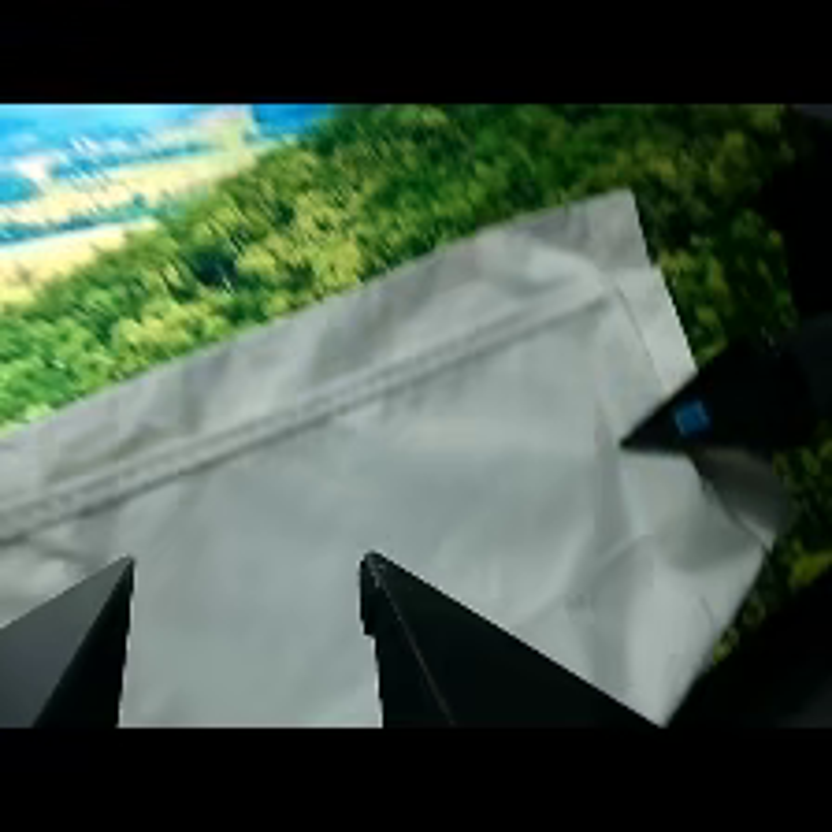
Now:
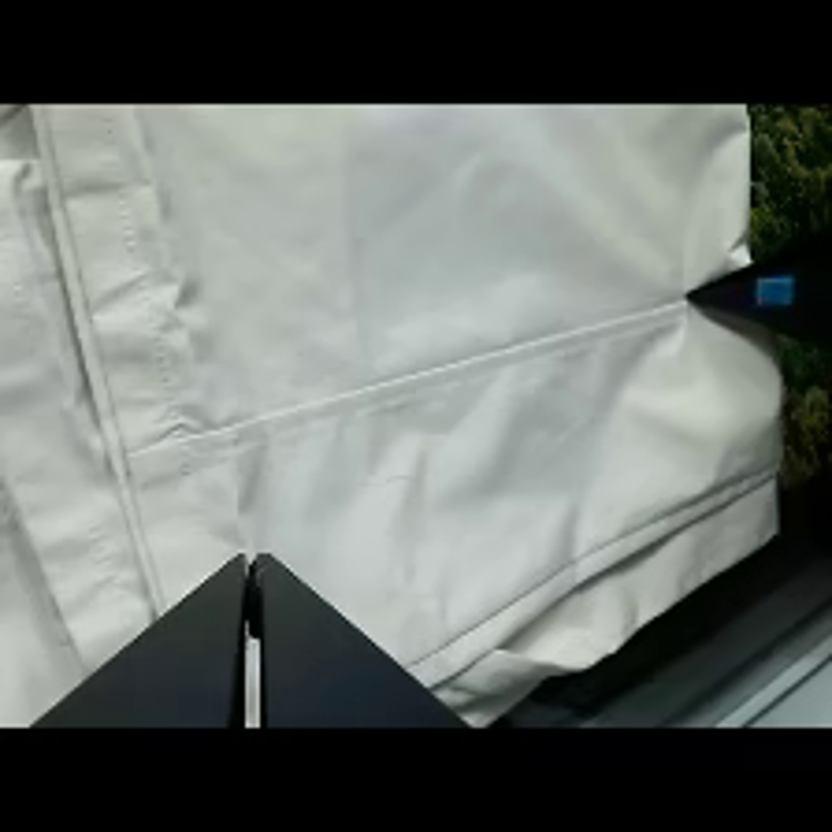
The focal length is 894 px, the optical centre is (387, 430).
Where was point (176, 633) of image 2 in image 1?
on the gripper
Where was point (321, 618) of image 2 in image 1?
on the gripper
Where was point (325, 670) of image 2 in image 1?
on the gripper
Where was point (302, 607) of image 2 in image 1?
on the gripper
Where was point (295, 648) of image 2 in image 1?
on the gripper
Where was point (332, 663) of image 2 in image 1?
on the gripper
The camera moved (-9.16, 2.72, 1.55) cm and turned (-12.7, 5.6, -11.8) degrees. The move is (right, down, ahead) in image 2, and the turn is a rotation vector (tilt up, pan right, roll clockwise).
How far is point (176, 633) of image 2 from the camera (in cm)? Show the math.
Same point in image 1: it moves with the camera, so can't triangulate
Depth by eye ≈ 12.5 cm
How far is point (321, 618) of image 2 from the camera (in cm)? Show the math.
Same point in image 1: it moves with the camera, so can't triangulate
Depth by eye ≈ 13.2 cm
